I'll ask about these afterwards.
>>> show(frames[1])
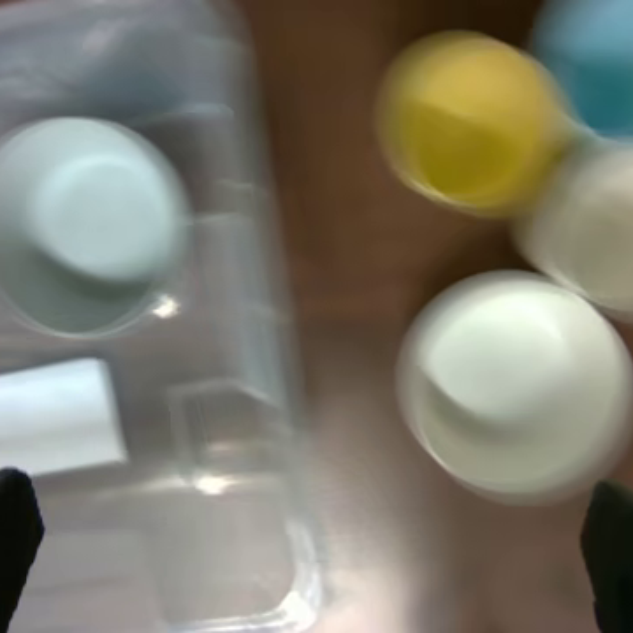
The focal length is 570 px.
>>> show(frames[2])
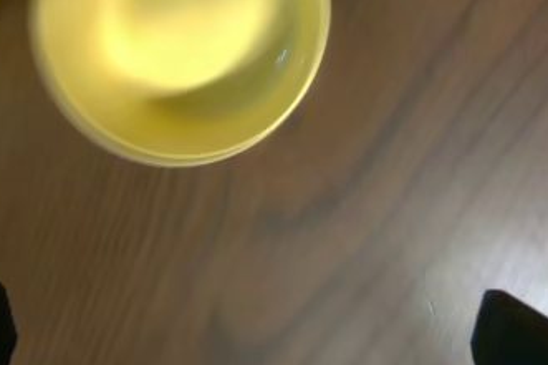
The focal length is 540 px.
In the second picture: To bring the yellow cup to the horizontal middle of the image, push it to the right.
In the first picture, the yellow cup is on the right.
